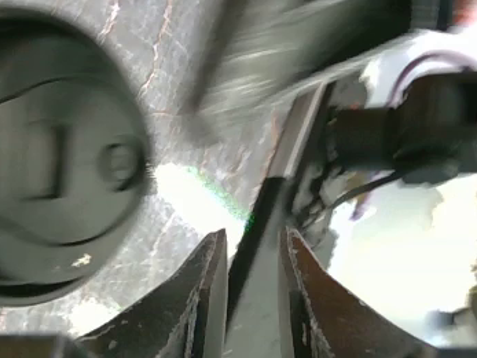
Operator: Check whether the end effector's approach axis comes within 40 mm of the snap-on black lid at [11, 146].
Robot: No.
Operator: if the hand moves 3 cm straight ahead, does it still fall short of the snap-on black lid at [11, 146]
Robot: No.
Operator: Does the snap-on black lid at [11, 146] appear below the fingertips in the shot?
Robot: No.
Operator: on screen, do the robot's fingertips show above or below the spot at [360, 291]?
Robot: Above.
